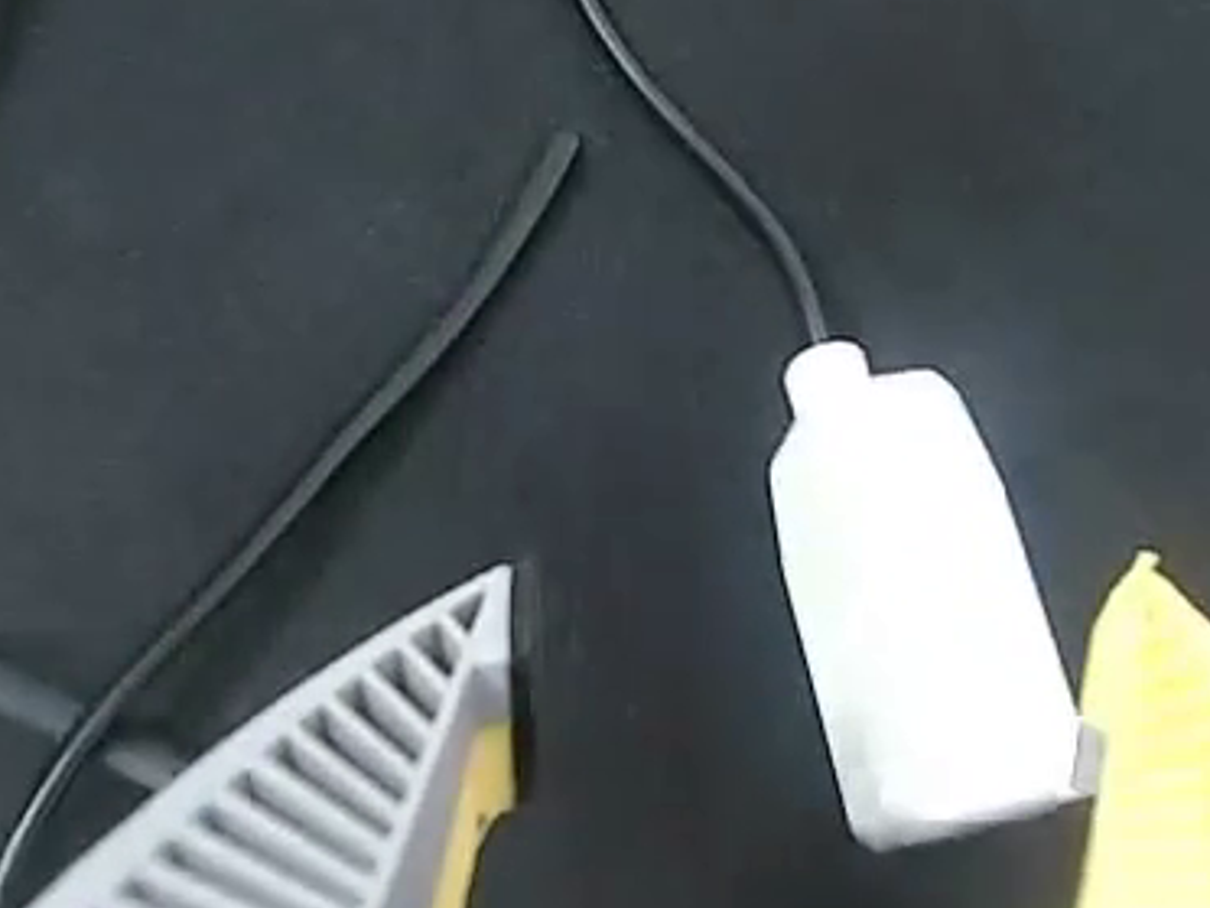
Edge to edge, the loose white plug at (x=912, y=600) spans 3 cm.
Based on the photo, the length of the loose white plug at (x=912, y=600) is estimated at 6 cm.
